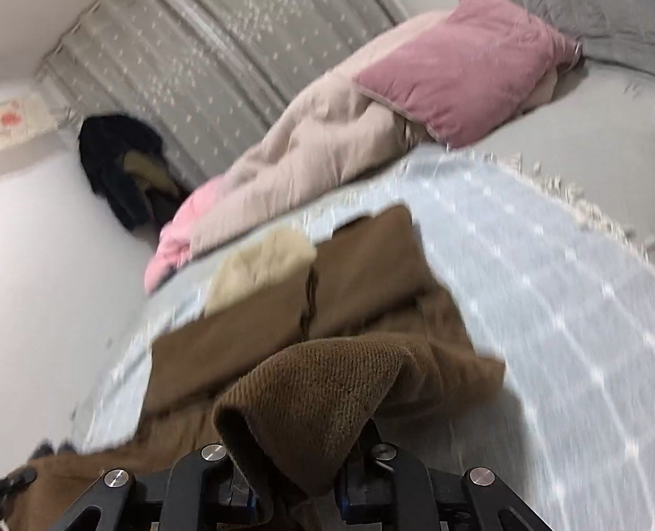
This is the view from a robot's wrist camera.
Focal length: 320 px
The image puts the surface at x=85, y=227 at a depth of 1.64 metres.
Straight-line distance, the surface at x=217, y=137 to the surface at x=85, y=227: 1.11 metres.
Comparing how far the surface at x=217, y=137 and the surface at x=39, y=311 are from the camera, the nearer is the surface at x=39, y=311.
Along the camera's viewing axis, the surface at x=242, y=117 is 2.06 metres out.
distance from the surface at x=95, y=366 to the surface at x=242, y=117 is roughly 1.84 metres
As far as I can tell, the surface at x=289, y=171 is 0.89 metres from the camera.
